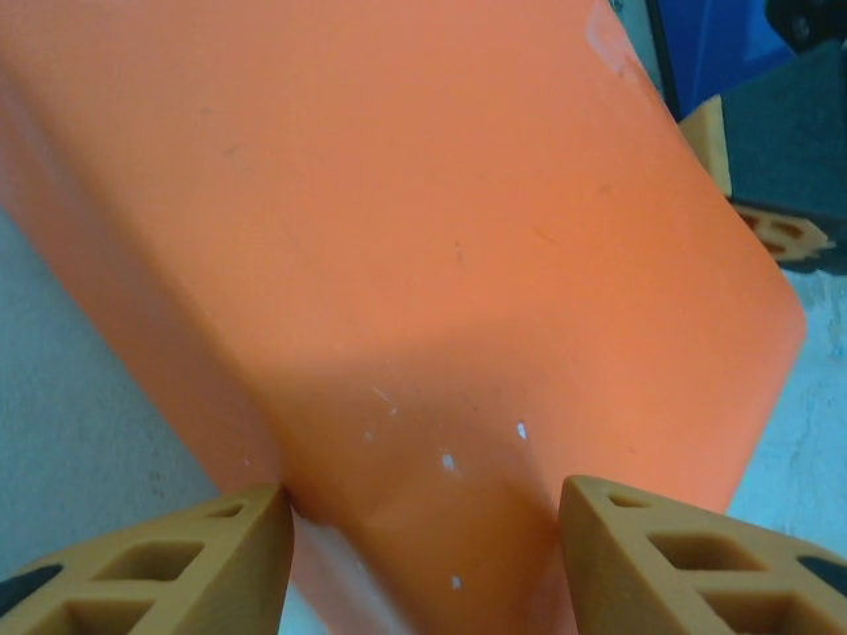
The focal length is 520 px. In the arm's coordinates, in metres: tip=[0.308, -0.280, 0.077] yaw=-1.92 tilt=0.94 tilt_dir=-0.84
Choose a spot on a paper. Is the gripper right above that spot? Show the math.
Paper: at (399, 238)
Where the gripper would land: (422, 502)
Gap right in the picture ≈ -0.012 m
Gap up in the picture ≈ 0.046 m
Picture right, in the arm's axes = (cos(yaw), sin(yaw)) = (cos(-1.92), sin(-1.92)) = (-0.342, -0.940)
Picture up, in the arm's axes = (-sin(yaw), cos(yaw)) = (0.940, -0.342)
Move = gap right * picture right + gap up * picture up = -0.012 * (-0.342, -0.940) + 0.046 * (0.940, -0.342) = (0.047, -0.004) m
New position = tip + move = (0.308, -0.280) + (0.047, -0.004) = (0.355, -0.284) m
Distance to move = sqrt(0.047^2 + (-0.004)^2) = 0.047 m
Lined up (within 0.02 m)? 0.047 >= 0.02, so no
